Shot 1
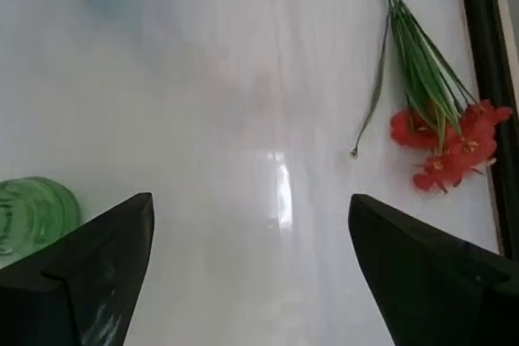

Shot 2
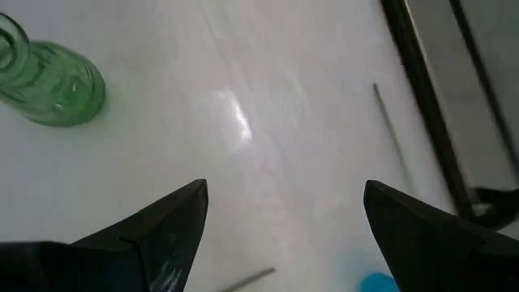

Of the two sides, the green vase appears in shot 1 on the left.
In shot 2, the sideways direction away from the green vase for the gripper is right.
